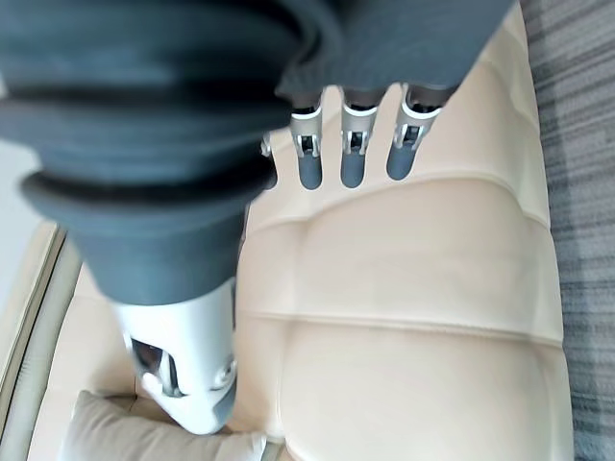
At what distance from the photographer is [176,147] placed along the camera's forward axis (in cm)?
5.0

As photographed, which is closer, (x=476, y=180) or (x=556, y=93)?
(x=476, y=180)

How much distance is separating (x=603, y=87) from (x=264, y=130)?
2.632 ft

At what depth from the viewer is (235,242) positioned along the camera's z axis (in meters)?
0.077

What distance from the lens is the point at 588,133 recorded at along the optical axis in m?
0.553

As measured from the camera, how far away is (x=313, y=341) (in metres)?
0.448

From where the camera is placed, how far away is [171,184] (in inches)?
2.17

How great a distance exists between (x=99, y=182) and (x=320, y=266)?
431 millimetres

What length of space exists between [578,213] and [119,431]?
3.101 ft

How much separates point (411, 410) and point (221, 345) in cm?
30.2

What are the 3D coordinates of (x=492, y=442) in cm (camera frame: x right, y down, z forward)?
(18.3, 18.2, 28.0)

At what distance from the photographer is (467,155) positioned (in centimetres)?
36.9

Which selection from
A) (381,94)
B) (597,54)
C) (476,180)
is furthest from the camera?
(597,54)

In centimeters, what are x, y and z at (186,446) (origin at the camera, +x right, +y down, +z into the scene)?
(-17.9, 33.5, 50.6)

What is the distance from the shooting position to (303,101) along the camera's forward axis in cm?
9.7

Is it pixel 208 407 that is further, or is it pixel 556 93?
pixel 556 93

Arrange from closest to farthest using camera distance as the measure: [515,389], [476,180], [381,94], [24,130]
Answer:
[24,130] → [381,94] → [515,389] → [476,180]

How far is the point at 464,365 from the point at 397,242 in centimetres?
15.1

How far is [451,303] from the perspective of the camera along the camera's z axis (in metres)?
0.330

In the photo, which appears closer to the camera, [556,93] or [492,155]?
[492,155]

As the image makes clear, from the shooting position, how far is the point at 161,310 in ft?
0.246

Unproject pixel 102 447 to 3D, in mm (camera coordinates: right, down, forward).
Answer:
(-365, 383, 574)

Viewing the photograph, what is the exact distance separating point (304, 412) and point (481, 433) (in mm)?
225
